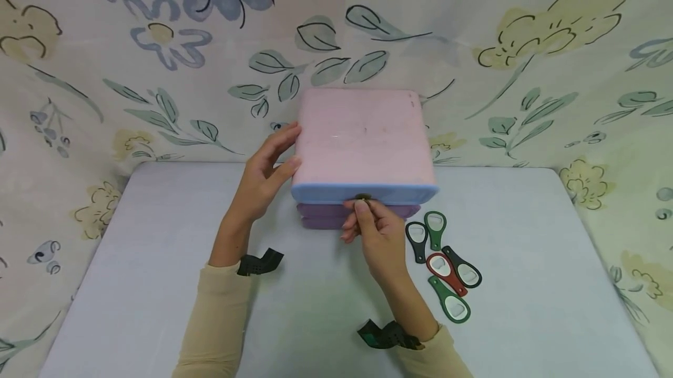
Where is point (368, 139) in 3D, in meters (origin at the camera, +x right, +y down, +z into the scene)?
(0.044, -0.079, 0.347)

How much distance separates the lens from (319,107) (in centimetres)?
38.0

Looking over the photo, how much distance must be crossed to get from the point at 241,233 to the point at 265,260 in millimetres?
58

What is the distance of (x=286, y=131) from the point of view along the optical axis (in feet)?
1.137

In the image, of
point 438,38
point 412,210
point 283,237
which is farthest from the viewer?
point 283,237

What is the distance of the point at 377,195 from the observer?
0.341 metres

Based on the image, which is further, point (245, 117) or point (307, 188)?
point (245, 117)

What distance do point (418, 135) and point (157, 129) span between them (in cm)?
46.6

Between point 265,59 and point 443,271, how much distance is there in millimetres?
498

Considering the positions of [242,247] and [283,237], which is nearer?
[242,247]

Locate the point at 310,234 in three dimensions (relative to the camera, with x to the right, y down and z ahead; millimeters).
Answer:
(-56, 104, 507)

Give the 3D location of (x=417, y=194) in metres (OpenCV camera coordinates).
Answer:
(0.111, 0.008, 0.340)

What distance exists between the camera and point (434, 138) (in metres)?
0.469

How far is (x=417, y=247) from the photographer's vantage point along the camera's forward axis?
1.625ft

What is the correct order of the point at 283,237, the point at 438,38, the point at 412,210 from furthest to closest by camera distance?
the point at 283,237 > the point at 412,210 > the point at 438,38

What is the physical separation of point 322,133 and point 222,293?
0.286 meters

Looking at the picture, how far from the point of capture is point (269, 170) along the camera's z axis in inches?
13.91

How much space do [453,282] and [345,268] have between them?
20.6 centimetres

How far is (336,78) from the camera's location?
374 mm

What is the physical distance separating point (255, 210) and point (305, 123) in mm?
158

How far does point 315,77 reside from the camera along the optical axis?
370 mm

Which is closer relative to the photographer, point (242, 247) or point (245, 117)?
point (242, 247)

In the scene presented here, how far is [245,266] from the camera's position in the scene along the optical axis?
1.184ft
